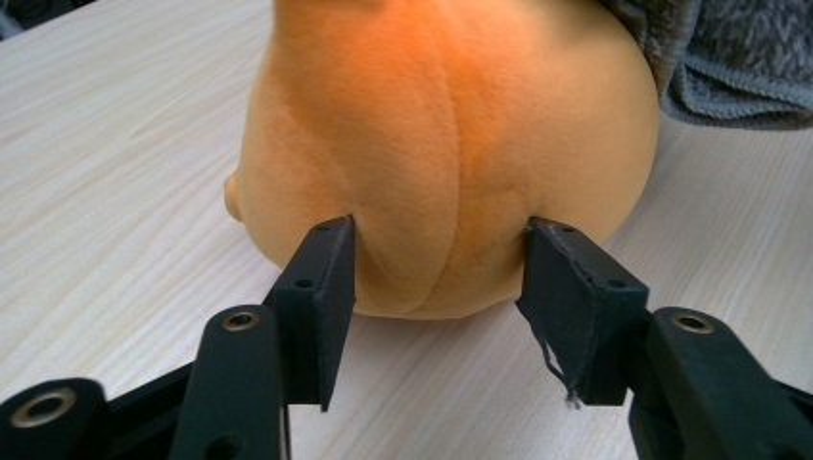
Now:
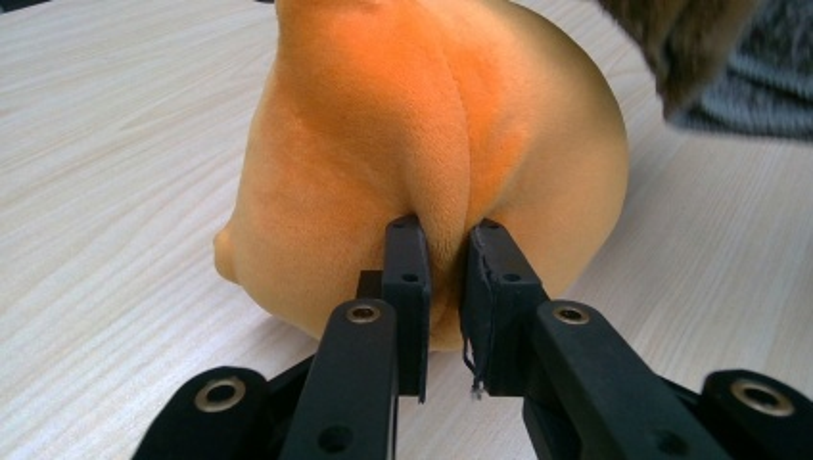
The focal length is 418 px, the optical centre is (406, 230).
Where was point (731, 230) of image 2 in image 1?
[781, 180]
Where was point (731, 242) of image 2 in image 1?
[782, 193]
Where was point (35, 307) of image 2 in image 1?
[65, 319]
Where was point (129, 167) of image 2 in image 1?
[142, 174]
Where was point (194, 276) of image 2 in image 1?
[213, 277]
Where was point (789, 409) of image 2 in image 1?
on the gripper
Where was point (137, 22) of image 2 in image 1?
[139, 28]
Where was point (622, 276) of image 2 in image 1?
[658, 241]
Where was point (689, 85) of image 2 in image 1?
moved
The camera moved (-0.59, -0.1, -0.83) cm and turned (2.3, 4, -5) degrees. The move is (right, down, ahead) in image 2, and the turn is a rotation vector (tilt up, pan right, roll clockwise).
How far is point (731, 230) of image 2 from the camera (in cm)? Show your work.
Same point in image 1: (781, 180)
Lens distortion: small
With the camera's turn undone = (781, 180) rotated by (-2.3, -4, 5) degrees = (733, 229)
Disparity in x = 733 - 731 = 2 px, too small to triangulate
Depth: about 22.9 cm
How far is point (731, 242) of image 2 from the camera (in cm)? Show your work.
Same point in image 1: (782, 193)
Lens distortion: small
With the camera's turn undone = (782, 193) rotated by (-2.3, -4, 5) degrees = (733, 241)
Disparity in x = 733 - 731 = 2 px, too small to triangulate
Depth: about 22.4 cm
